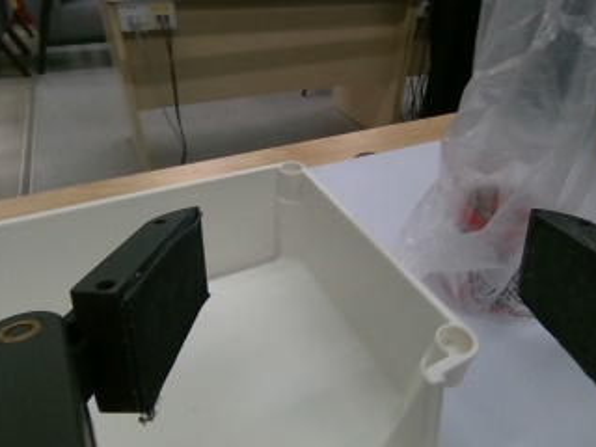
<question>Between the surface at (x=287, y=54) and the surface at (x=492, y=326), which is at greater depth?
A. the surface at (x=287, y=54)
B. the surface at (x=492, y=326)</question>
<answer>A. the surface at (x=287, y=54)</answer>
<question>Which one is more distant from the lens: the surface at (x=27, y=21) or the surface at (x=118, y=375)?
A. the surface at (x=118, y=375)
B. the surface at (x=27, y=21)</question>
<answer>B. the surface at (x=27, y=21)</answer>
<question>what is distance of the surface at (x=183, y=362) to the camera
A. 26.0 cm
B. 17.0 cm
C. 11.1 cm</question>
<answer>A. 26.0 cm</answer>
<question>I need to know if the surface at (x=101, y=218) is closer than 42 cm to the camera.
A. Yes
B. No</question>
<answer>A. Yes</answer>
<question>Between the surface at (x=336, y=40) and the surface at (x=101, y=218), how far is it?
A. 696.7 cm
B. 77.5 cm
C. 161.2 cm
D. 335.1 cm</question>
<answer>C. 161.2 cm</answer>
